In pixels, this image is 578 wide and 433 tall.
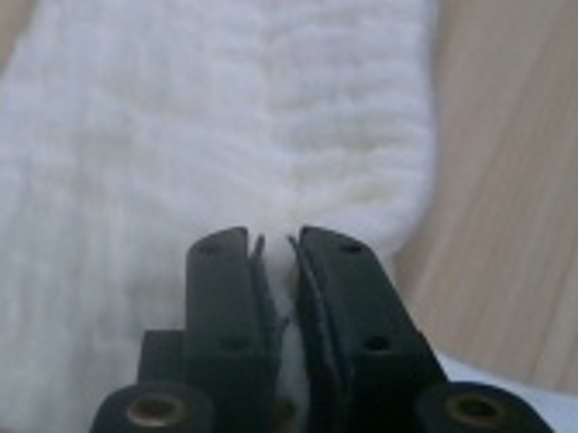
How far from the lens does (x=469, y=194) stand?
155 mm

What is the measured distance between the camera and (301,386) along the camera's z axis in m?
0.09

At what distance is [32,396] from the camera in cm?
9.2

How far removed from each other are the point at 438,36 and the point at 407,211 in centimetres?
6.0

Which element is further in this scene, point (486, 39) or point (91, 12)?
point (486, 39)

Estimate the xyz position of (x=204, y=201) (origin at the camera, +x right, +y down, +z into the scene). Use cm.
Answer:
(-1.4, -0.3, 12.4)

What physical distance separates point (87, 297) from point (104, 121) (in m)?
0.04

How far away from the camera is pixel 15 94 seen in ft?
0.45

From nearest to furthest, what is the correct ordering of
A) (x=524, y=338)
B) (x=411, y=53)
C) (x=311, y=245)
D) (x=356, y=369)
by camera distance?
(x=356, y=369) < (x=311, y=245) < (x=524, y=338) < (x=411, y=53)

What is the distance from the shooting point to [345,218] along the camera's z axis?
12.8cm

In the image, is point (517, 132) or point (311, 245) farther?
point (517, 132)

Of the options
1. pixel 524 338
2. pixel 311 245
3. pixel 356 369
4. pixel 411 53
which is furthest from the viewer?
pixel 411 53

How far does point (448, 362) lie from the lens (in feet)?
0.44

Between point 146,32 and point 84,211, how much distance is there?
0.177 feet

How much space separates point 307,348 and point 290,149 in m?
0.05

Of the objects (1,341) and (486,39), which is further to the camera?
(486,39)

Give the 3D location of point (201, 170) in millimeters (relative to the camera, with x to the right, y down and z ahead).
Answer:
(-16, -8, 129)

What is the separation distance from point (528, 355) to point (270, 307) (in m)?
0.07

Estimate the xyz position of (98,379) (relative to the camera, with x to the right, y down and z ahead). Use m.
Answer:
(-0.026, 0.022, 0.097)

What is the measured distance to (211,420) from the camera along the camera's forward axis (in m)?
0.07

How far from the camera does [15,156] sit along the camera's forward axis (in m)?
0.12

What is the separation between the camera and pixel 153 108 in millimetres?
139
